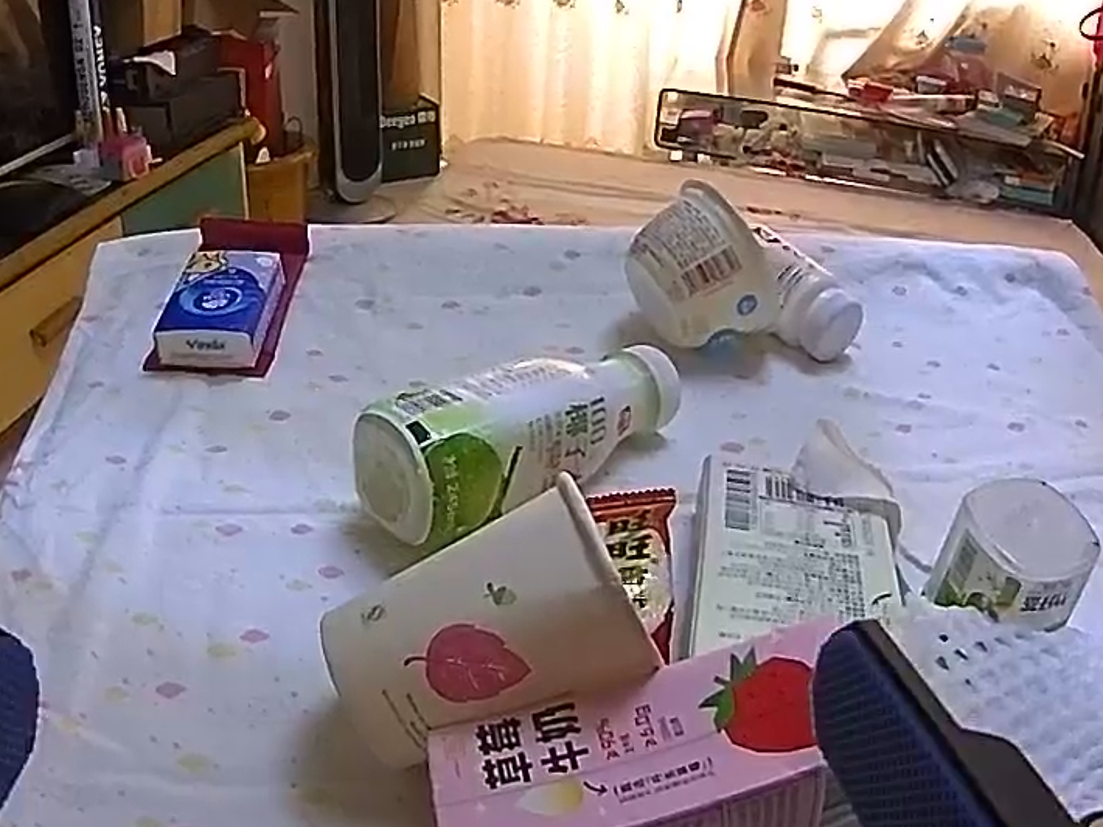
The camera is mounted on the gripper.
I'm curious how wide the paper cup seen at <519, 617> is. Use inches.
around 1.9 in
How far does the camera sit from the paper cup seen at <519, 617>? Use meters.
around 0.243 m
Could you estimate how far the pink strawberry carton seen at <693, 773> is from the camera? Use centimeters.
around 21.7 cm
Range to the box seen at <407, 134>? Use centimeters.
around 274.2 cm
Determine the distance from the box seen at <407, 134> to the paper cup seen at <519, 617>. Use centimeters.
around 261.5 cm
